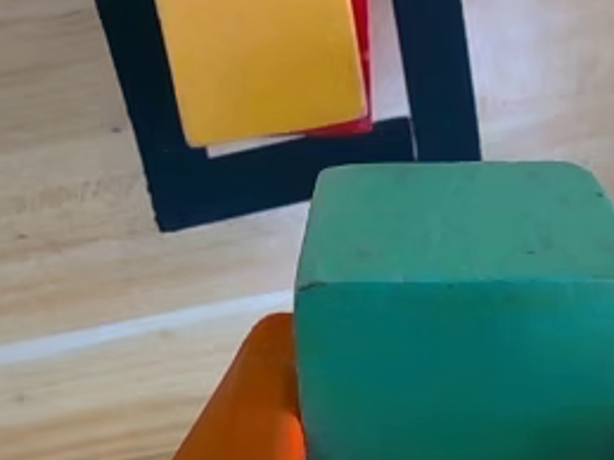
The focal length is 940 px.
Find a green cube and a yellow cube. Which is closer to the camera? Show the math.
Green cube: pixel (470, 356), depth: about 10.8 cm
Yellow cube: pixel (257, 29), depth: about 18.7 cm
Depths: 10.8 < 18.7
Closer: green cube
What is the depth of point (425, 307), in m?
0.10
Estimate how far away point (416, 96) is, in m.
0.28
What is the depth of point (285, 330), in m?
0.13
